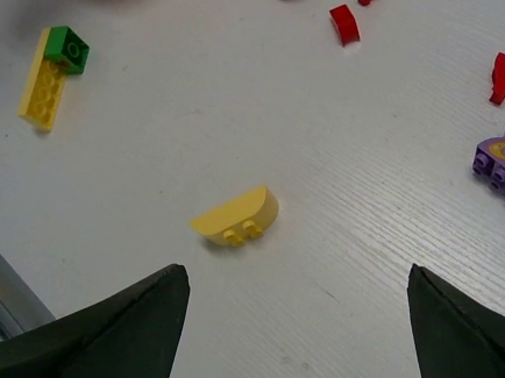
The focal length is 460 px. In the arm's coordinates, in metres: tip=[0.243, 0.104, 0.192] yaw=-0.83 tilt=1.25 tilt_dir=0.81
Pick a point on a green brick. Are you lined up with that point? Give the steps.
Green brick: pixel (66, 49)
Going straight down, the gripper lands at: (360, 338)
Offset right in the image ≈ -0.272 m
Offset up in the image ≈ 0.267 m
Image right, in the arm's axes = (cos(yaw), sin(yaw)) = (cos(-0.83), sin(-0.83)) = (0.675, -0.738)
Image up, in the arm's axes = (-sin(yaw), cos(yaw)) = (0.738, 0.675)
Move = offset right * image right + offset up * image up = -0.272 * (0.675, -0.738) + 0.267 * (0.738, 0.675) = (0.013, 0.381) m
New position = tip + move = (0.243, 0.104) + (0.013, 0.381) = (0.256, 0.485) m
Length of the move = sqrt(0.013^2 + 0.381^2) = 0.381 m
Lined up (within 0.02 m)? 0.381 >= 0.02, so no
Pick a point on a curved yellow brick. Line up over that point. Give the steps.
Curved yellow brick: pixel (242, 218)
Going straight down, the gripper lands at: (360, 338)
Offset right in the image ≈ -0.080 m
Offset up in the image ≈ 0.081 m
Image right, in the arm's axes = (cos(yaw), sin(yaw)) = (cos(-0.83), sin(-0.83)) = (0.675, -0.738)
Image up, in the arm's axes = (-sin(yaw), cos(yaw)) = (0.738, 0.675)
Move = offset right * image right + offset up * image up = -0.080 * (0.675, -0.738) + 0.081 * (0.738, 0.675) = (0.006, 0.114) m
New position = tip + move = (0.243, 0.104) + (0.006, 0.114) = (0.249, 0.218) m
Length of the move = sqrt(0.006^2 + 0.114^2) = 0.114 m
Already lined up (within 0.02 m)? 0.114 >= 0.02, so no
